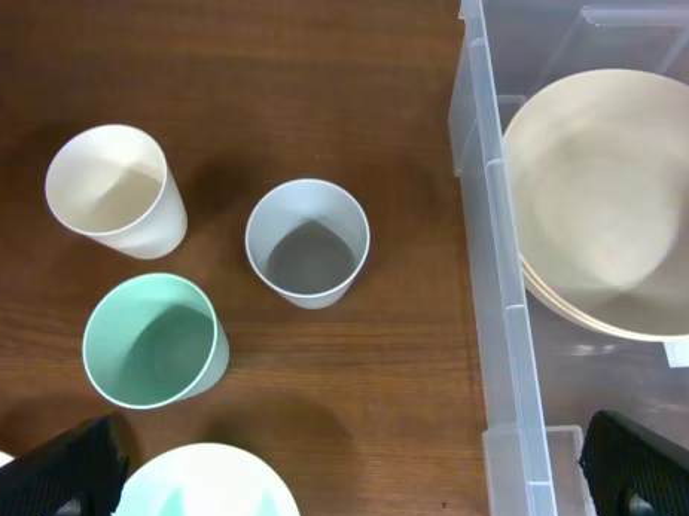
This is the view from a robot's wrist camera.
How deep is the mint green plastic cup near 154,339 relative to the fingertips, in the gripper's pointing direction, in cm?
21.7 centimetres

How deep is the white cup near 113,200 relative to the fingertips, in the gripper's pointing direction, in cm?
27.2 centimetres

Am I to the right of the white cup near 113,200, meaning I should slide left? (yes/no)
yes

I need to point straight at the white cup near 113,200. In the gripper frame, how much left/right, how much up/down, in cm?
18.2 centimetres left, 3.9 centimetres down

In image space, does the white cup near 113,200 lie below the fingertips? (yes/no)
no

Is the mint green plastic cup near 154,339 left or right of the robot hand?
left

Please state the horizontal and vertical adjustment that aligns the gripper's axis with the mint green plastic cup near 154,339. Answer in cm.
14.7 centimetres left, 12.6 centimetres down

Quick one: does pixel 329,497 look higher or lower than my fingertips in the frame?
lower

